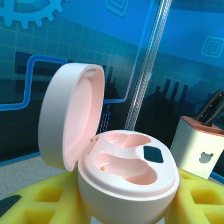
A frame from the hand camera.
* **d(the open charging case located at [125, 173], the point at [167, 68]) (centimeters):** 82
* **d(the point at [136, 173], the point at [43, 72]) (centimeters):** 51
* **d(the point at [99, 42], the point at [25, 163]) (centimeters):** 44
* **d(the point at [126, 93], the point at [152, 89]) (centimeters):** 13
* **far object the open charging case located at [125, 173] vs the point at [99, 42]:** point at [99, 42]
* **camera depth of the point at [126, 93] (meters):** 0.87
